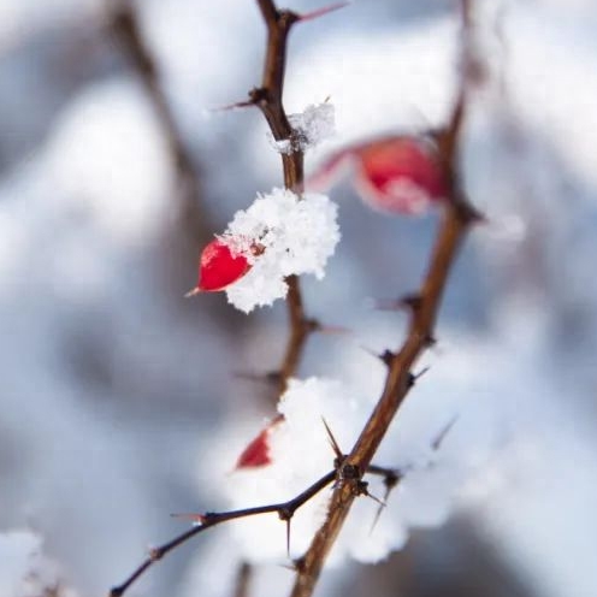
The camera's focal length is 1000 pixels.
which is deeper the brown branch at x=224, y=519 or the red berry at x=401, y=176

It's the red berry.

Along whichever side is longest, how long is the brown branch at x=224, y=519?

Somewhere around 1.0 in.

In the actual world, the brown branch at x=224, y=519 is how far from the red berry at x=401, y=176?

It comes to 2.1 in.

